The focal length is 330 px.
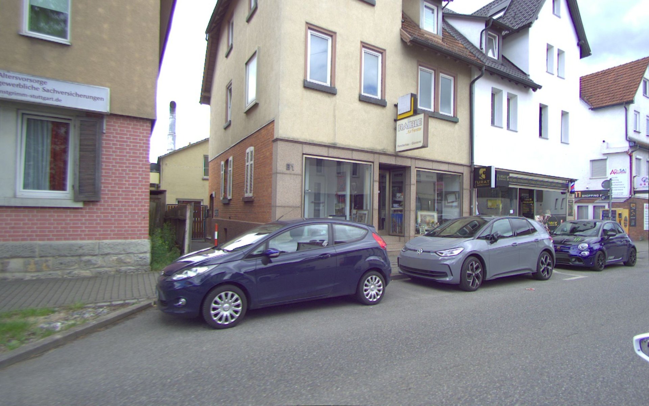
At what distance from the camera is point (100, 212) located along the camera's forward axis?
7.22m

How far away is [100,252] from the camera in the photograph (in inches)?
281

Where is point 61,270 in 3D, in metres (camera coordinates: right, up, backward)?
(-5.45, -1.28, -6.82)

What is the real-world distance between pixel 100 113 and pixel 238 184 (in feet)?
18.6

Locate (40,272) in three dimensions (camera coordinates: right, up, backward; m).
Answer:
(-5.74, -1.28, -6.66)

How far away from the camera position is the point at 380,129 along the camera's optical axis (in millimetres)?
11141

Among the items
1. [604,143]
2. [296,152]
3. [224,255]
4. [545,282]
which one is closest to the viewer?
[224,255]

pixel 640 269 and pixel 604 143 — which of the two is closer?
pixel 640 269

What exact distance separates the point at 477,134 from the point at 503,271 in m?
7.62

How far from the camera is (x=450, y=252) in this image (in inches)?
266

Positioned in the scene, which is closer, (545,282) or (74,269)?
(74,269)

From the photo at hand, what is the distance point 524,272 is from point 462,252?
3.38 metres

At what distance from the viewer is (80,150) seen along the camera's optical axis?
6.95 meters

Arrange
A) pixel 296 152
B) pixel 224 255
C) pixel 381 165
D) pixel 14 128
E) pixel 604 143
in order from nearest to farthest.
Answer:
pixel 224 255
pixel 14 128
pixel 296 152
pixel 381 165
pixel 604 143

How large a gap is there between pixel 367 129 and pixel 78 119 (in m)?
7.61

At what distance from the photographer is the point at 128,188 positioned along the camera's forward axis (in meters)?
7.51

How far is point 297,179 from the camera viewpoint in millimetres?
9564

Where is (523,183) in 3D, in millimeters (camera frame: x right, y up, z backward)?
(9053, 992, -15369)

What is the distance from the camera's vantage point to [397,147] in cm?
1113

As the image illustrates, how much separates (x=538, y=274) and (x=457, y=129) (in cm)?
665

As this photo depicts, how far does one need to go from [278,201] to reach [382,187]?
7190mm

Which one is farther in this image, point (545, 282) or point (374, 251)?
point (545, 282)

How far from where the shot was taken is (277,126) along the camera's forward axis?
9282 mm
